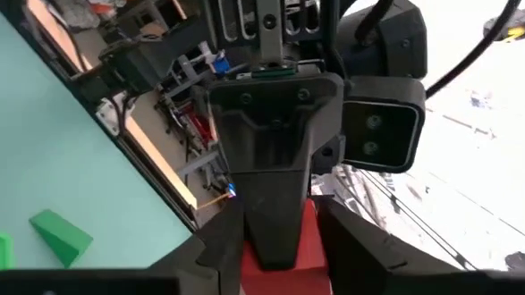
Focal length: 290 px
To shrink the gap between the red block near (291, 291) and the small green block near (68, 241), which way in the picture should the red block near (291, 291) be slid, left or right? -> left
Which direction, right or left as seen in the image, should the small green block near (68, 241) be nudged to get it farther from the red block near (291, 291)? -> left
